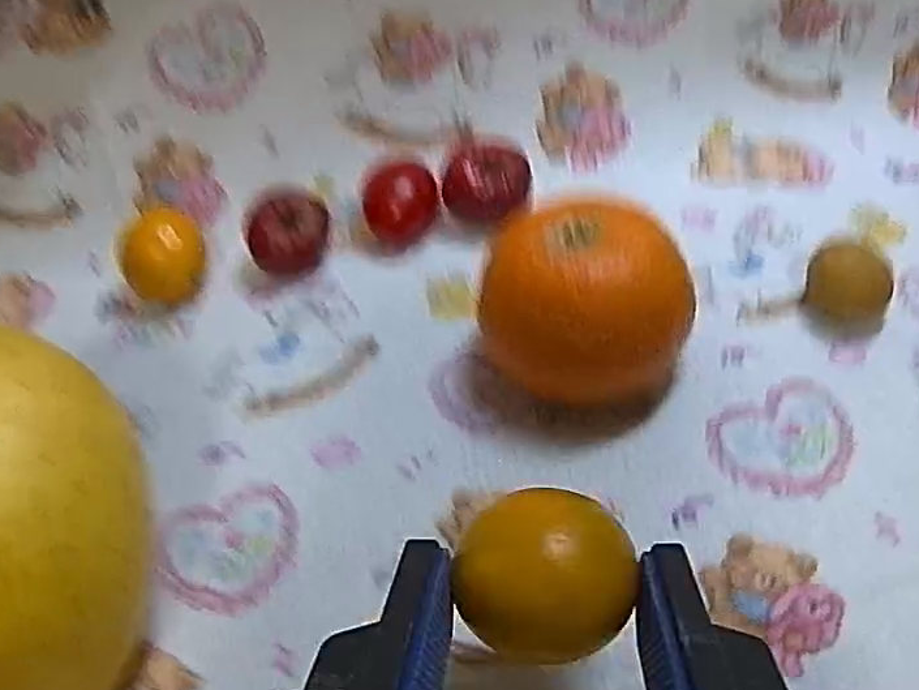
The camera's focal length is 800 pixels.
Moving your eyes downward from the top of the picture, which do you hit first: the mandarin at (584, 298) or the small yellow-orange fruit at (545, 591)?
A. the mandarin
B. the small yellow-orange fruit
A

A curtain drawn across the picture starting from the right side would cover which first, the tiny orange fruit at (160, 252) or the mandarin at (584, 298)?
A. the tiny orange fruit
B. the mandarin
B

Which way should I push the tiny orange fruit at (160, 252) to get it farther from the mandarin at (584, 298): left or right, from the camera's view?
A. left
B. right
A

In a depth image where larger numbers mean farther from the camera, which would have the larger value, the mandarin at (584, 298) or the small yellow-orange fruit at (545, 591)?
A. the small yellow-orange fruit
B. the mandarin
B

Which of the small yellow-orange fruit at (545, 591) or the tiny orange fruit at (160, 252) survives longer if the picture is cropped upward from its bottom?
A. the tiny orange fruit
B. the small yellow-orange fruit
A

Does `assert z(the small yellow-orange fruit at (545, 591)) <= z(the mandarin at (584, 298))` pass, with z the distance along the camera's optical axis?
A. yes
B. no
A

